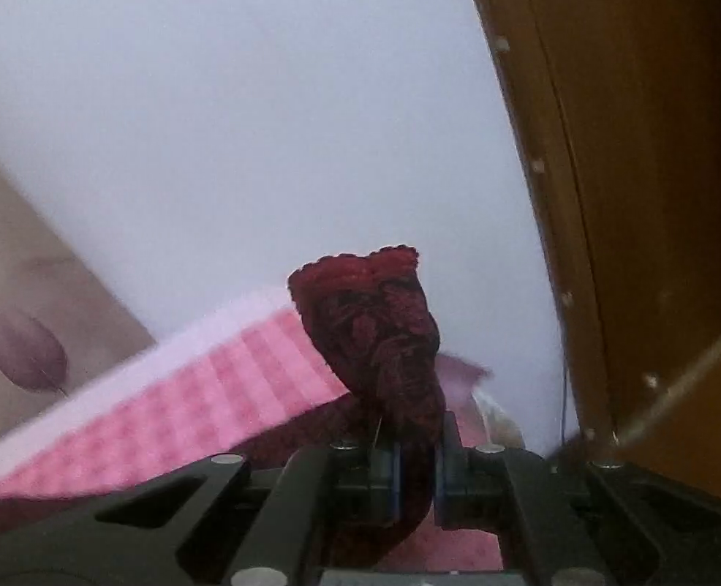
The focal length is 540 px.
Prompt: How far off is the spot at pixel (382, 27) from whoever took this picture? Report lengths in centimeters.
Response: 38.4

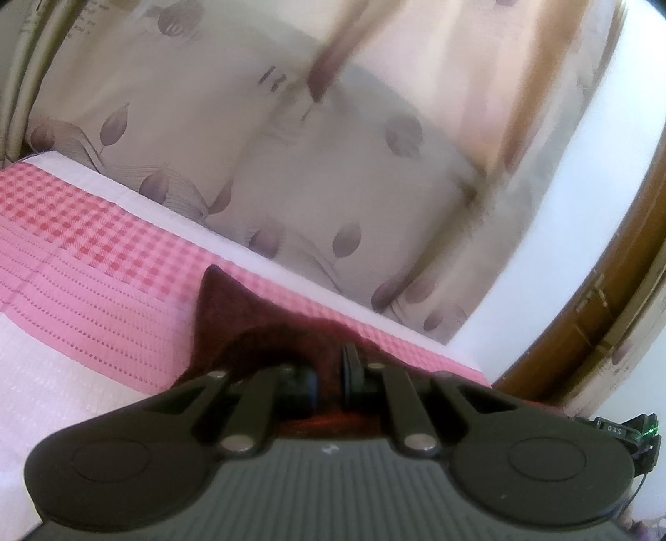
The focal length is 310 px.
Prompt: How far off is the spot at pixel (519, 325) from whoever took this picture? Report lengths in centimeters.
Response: 83.9

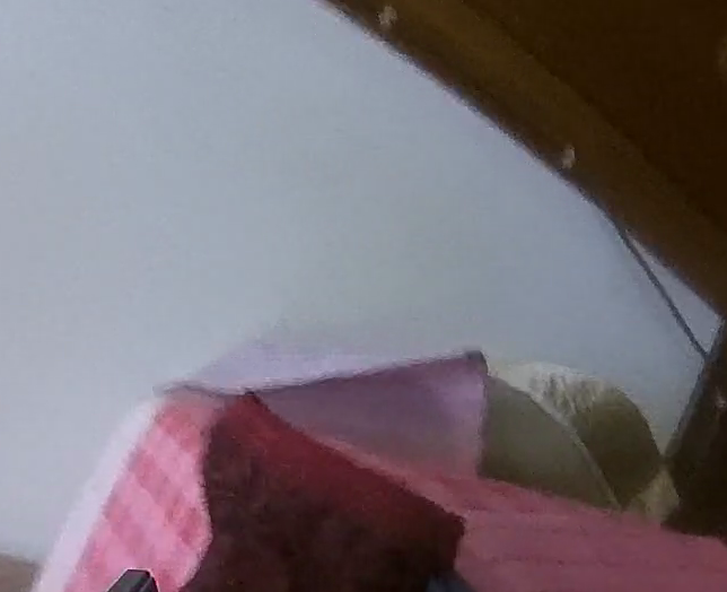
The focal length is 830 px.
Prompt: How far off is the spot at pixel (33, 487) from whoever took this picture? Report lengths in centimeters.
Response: 42.3

